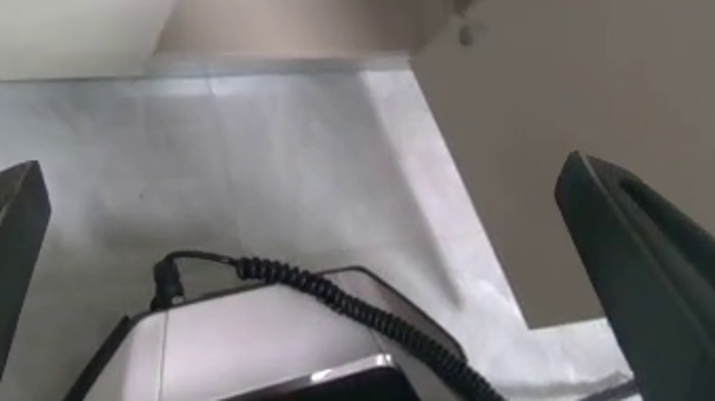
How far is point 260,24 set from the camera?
841 mm

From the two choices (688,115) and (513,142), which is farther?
(513,142)

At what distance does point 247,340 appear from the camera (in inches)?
23.72

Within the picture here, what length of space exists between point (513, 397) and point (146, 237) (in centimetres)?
56.4

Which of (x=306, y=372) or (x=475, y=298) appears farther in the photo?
(x=475, y=298)

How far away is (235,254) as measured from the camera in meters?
0.873

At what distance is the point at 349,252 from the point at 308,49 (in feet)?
0.912

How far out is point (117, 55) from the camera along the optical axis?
70.4cm

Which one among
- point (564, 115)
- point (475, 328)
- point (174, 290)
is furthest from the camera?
point (475, 328)

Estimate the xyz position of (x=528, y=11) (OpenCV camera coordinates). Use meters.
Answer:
(0.183, -0.207, 0.795)

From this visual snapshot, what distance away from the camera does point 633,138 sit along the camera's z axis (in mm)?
735

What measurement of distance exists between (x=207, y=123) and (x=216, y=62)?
115 millimetres

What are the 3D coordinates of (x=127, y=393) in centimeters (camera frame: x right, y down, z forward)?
(-18.8, 15.8, 54.4)

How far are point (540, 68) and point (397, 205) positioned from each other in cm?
30.2

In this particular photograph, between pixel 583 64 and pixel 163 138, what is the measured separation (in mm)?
496

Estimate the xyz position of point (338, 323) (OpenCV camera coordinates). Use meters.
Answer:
(-0.019, 0.115, 0.648)

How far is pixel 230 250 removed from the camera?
0.872m

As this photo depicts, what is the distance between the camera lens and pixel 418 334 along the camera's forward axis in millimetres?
685

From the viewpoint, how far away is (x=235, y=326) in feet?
1.968

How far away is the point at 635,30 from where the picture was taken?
2.307 ft

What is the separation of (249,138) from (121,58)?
0.825ft

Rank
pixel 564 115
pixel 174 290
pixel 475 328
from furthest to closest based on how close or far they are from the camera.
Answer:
pixel 475 328 > pixel 564 115 > pixel 174 290

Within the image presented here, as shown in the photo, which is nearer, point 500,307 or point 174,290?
point 174,290
